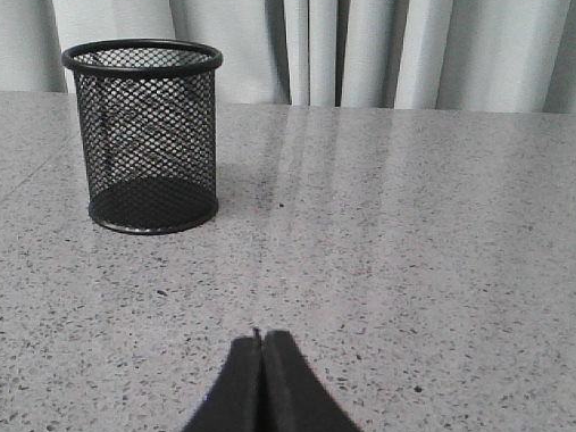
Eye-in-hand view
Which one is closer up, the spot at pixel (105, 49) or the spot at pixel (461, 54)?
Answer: the spot at pixel (105, 49)
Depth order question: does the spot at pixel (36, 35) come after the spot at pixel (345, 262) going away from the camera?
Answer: yep
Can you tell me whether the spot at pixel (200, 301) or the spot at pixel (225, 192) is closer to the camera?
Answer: the spot at pixel (200, 301)
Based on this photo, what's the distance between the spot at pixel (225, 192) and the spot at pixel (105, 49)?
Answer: 11.8 cm
